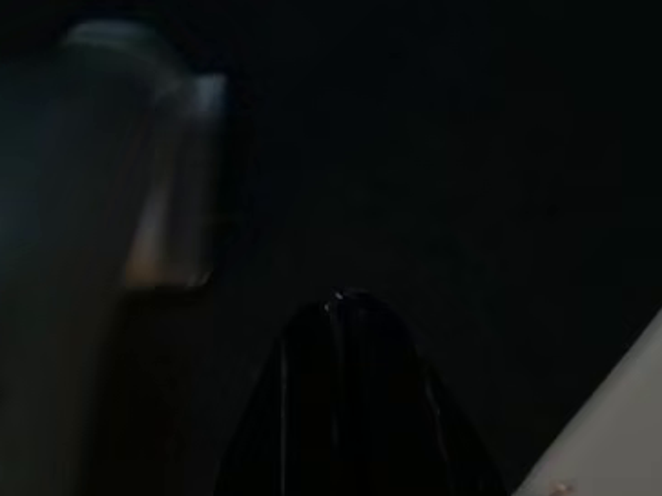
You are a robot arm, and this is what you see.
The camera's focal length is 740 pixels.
farther object (the point at (352, 165) | the point at (367, 314)):
the point at (352, 165)
farther item, the point at (458, 214) vs the point at (429, 385):
the point at (458, 214)
depth order the point at (589, 489) vs the point at (349, 301) - farther:
the point at (589, 489)
the point at (589, 489) to the point at (367, 314) dist:
0.55 m
